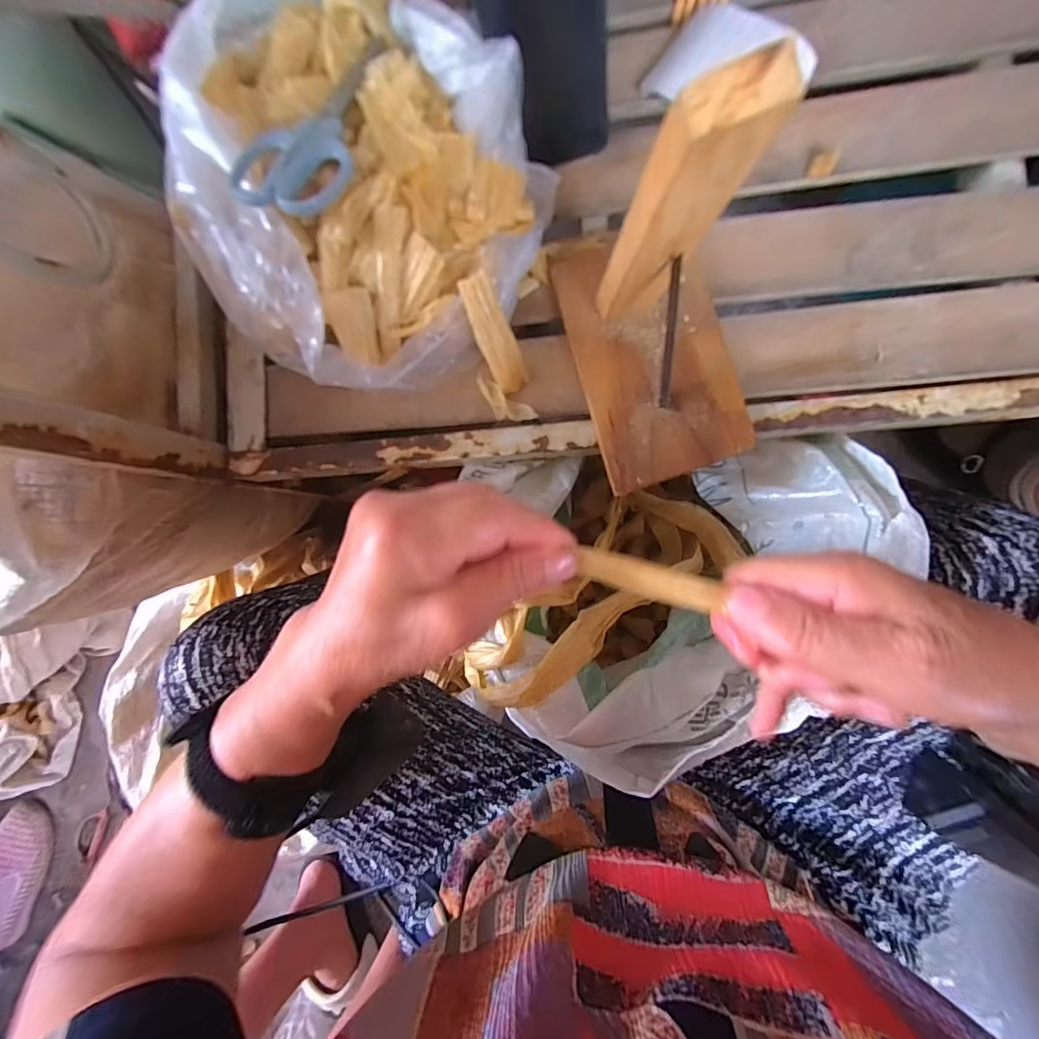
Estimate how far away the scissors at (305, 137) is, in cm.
27.9
